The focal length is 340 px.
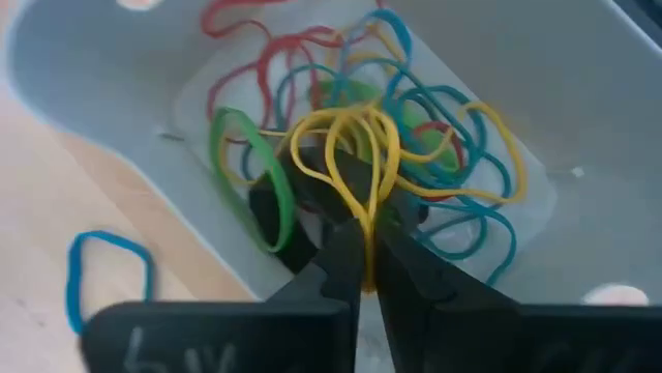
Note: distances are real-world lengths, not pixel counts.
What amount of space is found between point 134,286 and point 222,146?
0.289 ft

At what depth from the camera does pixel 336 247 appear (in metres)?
0.083

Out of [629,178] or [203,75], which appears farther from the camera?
[203,75]

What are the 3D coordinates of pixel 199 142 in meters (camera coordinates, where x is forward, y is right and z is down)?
(0.172, -0.067, -0.022)

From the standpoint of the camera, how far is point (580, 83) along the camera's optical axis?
115 mm

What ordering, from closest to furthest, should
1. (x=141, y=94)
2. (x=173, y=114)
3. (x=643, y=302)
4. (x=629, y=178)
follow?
1. (x=643, y=302)
2. (x=629, y=178)
3. (x=141, y=94)
4. (x=173, y=114)

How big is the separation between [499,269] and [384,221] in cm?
9.3

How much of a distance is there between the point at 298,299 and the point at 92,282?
172 mm

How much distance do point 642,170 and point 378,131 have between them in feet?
0.308

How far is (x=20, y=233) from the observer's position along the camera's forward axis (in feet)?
0.589

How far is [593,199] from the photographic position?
5.58 inches

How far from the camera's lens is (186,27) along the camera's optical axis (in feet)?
0.475

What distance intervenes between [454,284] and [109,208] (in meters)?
0.181

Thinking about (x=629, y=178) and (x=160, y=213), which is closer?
(x=629, y=178)

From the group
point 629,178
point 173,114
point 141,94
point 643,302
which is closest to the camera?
point 643,302

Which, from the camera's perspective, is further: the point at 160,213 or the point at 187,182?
the point at 160,213

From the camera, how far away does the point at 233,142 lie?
17.1 centimetres

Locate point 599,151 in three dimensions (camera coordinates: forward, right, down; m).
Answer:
(0.130, 0.105, -0.013)

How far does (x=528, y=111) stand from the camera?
5.79 inches

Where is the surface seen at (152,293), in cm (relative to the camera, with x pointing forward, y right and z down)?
(17.6, -9.3, 5.7)

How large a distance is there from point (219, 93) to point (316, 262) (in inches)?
5.03

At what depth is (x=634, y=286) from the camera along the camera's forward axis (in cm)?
10.8

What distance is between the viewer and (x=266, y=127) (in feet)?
0.557
